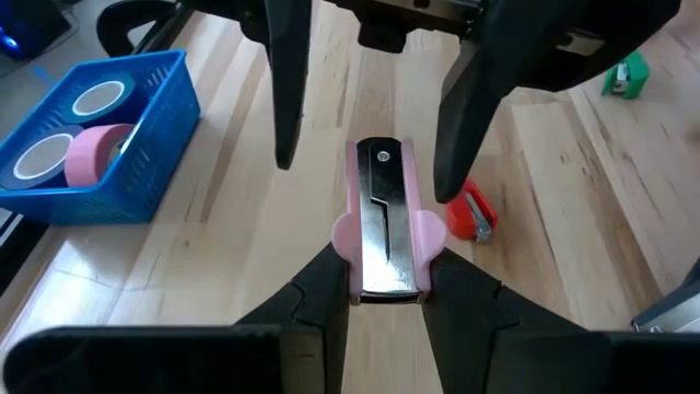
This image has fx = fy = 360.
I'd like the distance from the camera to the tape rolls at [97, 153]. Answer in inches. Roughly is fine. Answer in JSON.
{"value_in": 9}
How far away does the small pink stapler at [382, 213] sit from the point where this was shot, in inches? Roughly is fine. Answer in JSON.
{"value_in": 4}
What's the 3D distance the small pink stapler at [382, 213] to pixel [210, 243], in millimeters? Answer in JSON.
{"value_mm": 179}
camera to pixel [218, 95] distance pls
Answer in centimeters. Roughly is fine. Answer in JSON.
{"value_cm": 36}
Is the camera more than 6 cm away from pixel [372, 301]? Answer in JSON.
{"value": true}
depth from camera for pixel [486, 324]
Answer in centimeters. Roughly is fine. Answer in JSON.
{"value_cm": 6}
